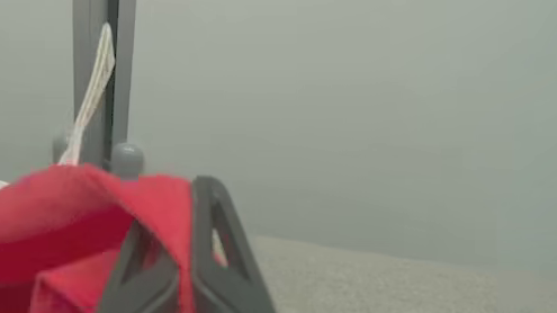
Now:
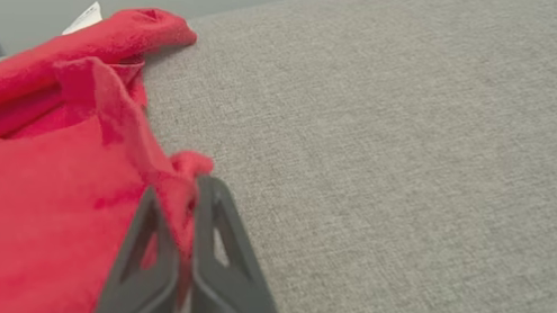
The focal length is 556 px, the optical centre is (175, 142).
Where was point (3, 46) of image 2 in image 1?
[146, 164]
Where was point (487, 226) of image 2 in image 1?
out of view
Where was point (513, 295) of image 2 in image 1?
out of view
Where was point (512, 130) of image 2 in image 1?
out of view
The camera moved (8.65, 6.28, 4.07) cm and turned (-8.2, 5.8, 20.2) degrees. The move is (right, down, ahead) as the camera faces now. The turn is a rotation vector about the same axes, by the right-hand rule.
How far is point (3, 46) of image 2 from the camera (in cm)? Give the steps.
In image 1: (146, 164)
Lens distortion: small
Corrected for the turn = (146, 164) rotated by (8.2, -5.8, -20.2) degrees = (85, 104)
Parallax in x = 85 − 3 = 82 px
Pixels from centre = 85 − 175 = -90 px
Depth = (focal length × move right − pixels from centre × move ahead) / parallax = (556 × 8.65 − (-90) × 4.07) / 82 = (4809.4 − (-366.3)) / 82 = 5175.7 / 82 = 63.1 cm
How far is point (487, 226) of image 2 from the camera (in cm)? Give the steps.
In image 1: out of view, so can't triangulate
Depth by eye ≈ 17.2 cm
